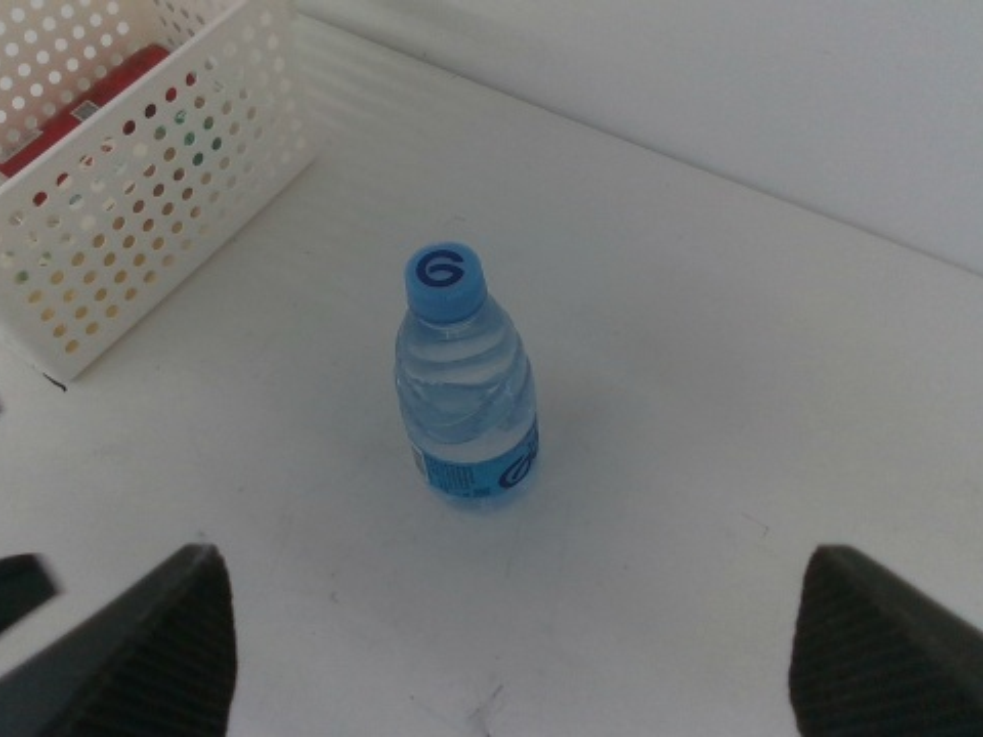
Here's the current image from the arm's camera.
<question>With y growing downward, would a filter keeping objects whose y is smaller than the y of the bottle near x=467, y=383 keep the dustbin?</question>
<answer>yes</answer>
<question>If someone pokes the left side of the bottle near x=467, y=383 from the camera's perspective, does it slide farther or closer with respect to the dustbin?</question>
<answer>farther</answer>
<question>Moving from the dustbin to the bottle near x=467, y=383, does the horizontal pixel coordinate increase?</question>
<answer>yes</answer>
